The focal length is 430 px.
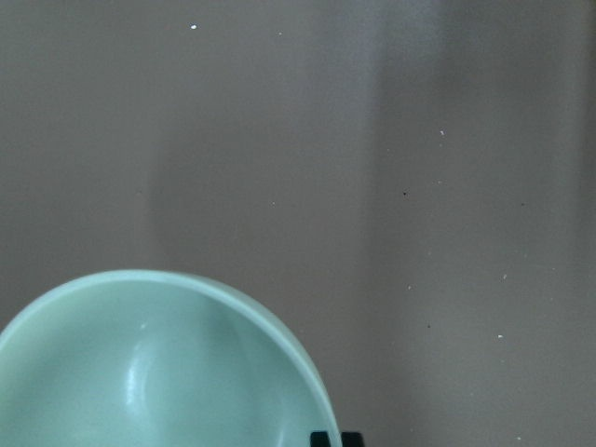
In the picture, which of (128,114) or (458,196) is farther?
(128,114)

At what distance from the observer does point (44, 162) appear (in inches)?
12.74

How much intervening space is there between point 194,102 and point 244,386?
0.631 ft

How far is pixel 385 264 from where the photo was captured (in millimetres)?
278

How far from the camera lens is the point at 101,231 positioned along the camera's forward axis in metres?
0.32

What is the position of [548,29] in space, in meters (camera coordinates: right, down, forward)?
(0.148, -0.115, 0.255)

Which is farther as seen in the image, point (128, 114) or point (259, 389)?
point (128, 114)

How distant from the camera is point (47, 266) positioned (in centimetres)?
32.6

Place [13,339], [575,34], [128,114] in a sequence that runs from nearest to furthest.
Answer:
[13,339], [575,34], [128,114]

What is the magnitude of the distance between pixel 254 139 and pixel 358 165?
72 millimetres

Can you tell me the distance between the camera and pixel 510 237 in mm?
263

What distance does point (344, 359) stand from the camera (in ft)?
0.93

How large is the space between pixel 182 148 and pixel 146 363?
6.06 inches

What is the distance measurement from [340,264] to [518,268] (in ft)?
0.36

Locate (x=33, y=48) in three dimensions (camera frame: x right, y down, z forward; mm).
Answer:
(-200, -130, 322)

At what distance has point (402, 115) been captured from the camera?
273 mm

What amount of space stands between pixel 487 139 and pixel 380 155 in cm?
6.5

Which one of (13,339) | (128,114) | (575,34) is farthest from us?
(128,114)

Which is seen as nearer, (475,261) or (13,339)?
(13,339)

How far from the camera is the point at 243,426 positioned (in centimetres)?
20.3

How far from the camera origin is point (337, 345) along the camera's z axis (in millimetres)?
285

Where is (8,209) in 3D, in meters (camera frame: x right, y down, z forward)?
(-0.224, -0.010, 0.331)

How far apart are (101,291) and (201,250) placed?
0.349 feet
